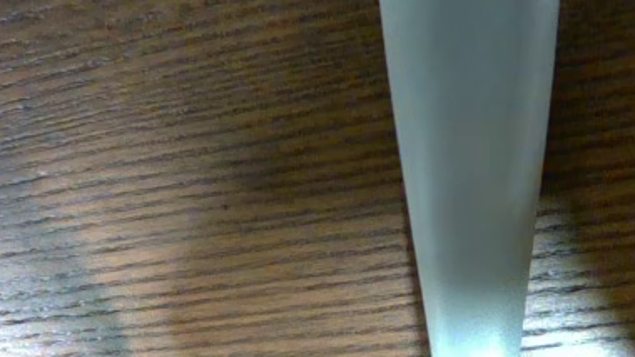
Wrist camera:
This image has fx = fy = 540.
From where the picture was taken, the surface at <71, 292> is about 4 in away.
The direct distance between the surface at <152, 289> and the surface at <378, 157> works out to 2 in.
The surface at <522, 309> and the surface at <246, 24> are 2 in apart.
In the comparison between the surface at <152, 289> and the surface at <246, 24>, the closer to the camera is the surface at <246, 24>.
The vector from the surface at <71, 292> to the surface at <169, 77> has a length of 2 in.
